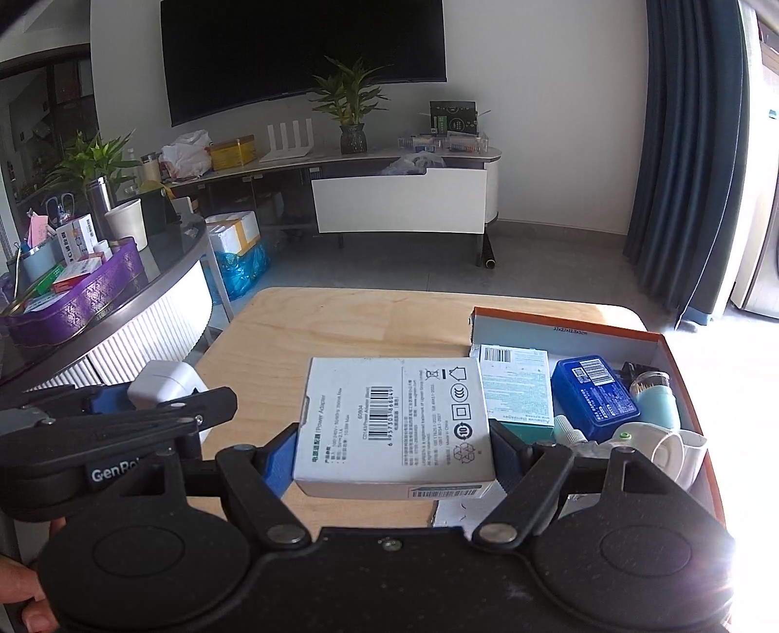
Suppose two grippers wait at opposite side edges of the image. Which one, right or left, has the longer reach to the blue case seen at <596, 397>?
=> left
Would the teal box seen at <515, 389> sit on the left once the photo is rotated through 180 degrees?
=> yes
In an unaltered print of this photo, which half, left or right, should you tell a friend to check for the part of the teal box seen at <515, 389>?
=> right
